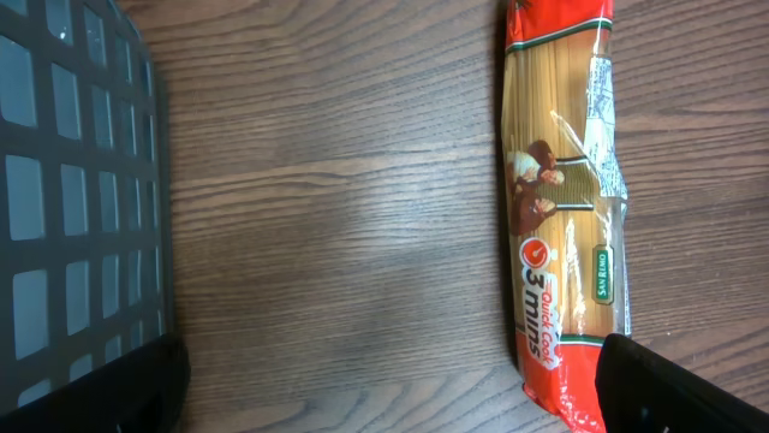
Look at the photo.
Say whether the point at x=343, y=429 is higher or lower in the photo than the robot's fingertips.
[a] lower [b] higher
a
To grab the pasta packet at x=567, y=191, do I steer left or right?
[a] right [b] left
a
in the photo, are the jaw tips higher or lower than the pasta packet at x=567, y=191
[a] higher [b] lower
b
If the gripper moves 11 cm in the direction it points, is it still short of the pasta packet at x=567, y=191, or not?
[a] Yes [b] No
a
